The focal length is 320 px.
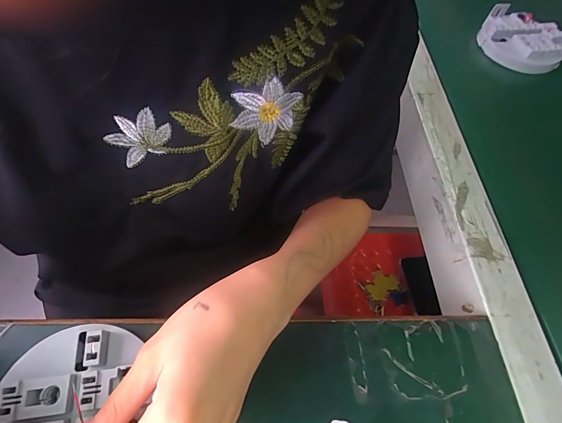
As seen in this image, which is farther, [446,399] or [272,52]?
[446,399]

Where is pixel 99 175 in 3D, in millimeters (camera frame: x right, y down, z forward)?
(-125, -25, 217)

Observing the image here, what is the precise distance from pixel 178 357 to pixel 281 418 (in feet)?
0.318

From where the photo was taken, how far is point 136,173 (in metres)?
0.222

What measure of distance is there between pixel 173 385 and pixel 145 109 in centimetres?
15.2

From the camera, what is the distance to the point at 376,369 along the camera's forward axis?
22.2cm

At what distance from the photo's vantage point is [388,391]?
215 millimetres

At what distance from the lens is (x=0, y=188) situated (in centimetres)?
20.1

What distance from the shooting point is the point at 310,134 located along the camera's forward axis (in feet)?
0.761

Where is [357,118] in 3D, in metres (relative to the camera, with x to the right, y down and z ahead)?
(0.055, -0.067, 0.235)

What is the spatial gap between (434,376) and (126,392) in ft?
0.649

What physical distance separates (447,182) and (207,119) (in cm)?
23.1

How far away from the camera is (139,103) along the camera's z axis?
0.612 ft

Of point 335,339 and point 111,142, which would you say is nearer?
point 111,142

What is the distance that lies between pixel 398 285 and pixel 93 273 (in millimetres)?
462

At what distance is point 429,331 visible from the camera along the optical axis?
23.8 cm

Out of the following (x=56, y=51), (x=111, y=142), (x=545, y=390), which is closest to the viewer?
(x=56, y=51)

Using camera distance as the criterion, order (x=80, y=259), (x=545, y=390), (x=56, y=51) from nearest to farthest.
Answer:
(x=56, y=51), (x=545, y=390), (x=80, y=259)

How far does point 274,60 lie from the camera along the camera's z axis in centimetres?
18.5

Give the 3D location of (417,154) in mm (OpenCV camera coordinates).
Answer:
(148, -61, 353)

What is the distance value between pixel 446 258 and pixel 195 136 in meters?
0.246

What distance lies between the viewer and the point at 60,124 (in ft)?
0.604
